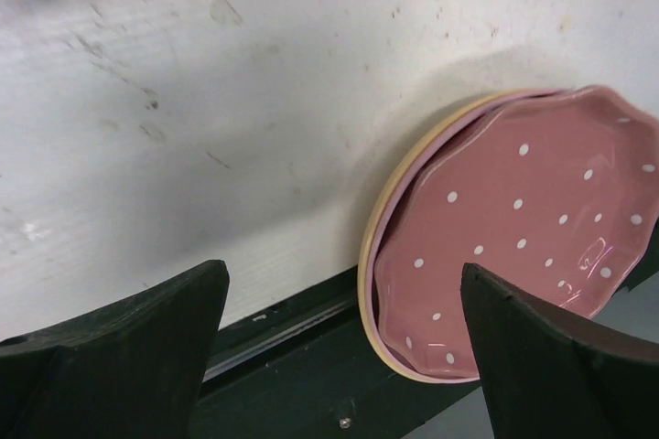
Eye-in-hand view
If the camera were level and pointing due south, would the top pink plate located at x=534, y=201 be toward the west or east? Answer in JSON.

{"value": "west"}

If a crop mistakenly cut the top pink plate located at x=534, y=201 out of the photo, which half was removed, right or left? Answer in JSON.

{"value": "right"}

